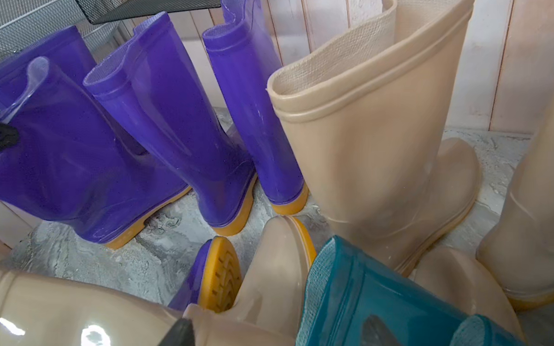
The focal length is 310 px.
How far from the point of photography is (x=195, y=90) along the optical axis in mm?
419

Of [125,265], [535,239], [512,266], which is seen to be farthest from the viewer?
[125,265]

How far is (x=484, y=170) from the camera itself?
16.76 inches

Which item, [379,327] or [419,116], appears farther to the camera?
[419,116]

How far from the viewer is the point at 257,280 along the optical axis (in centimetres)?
32.3

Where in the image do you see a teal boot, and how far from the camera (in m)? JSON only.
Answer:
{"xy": [420, 317], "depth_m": 0.176}

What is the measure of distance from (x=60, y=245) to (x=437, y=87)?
657 mm

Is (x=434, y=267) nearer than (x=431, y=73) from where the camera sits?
No

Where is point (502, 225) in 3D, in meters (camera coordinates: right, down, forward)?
(0.191, 0.041, 0.261)

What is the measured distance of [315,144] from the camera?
19.6cm

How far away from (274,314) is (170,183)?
1.062ft

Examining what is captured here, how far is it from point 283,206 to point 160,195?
221mm

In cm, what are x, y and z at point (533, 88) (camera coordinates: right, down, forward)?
(36.0, -11.1, 42.6)

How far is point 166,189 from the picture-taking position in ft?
1.758

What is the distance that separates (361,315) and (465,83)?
0.435 m

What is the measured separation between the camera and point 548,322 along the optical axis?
0.968 feet

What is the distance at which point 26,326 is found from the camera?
22.4cm

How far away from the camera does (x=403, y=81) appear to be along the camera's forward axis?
0.611 ft
